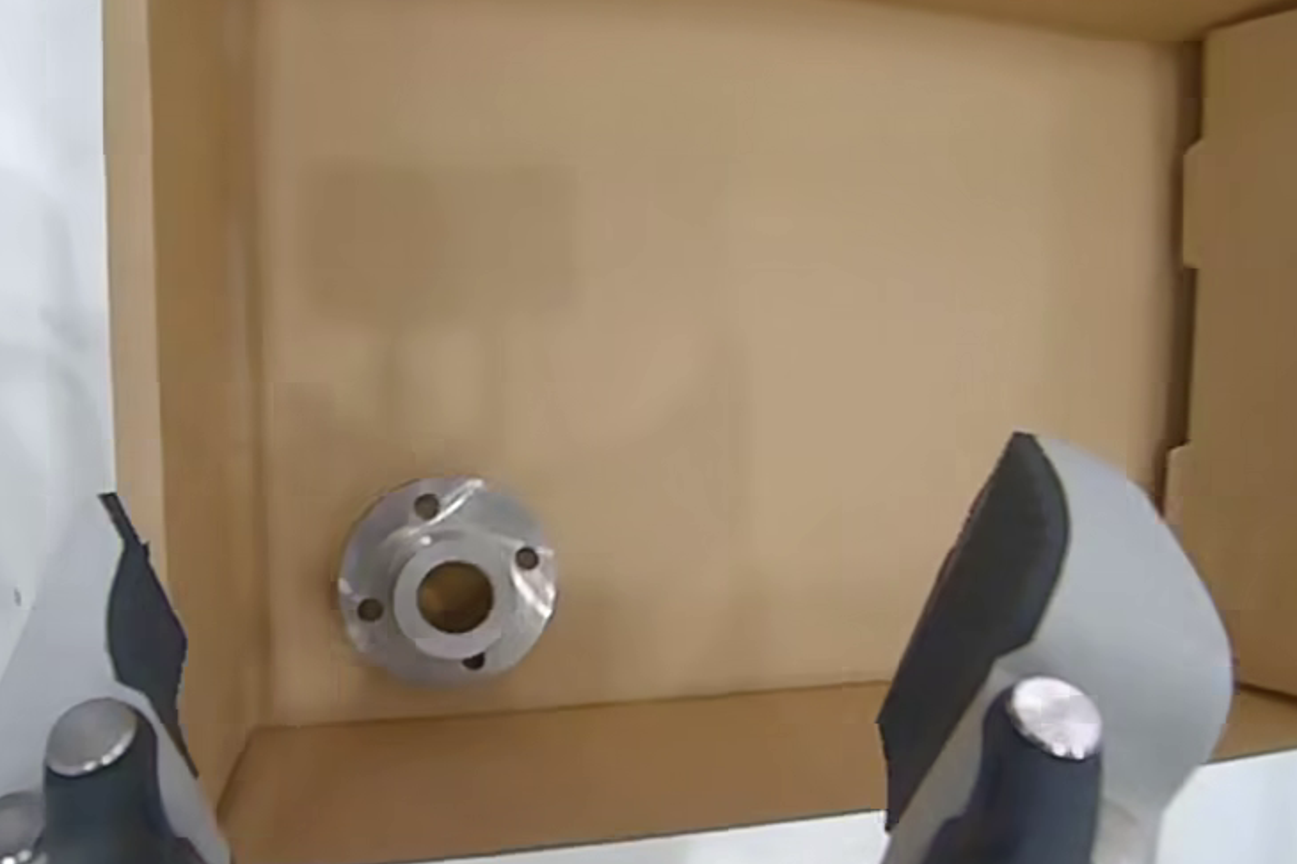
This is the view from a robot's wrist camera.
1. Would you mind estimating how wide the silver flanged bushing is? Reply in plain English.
The silver flanged bushing is roughly 5.5 centimeters across.
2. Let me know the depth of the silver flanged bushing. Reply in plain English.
The silver flanged bushing lies at roughly 22.2 centimeters from the camera.
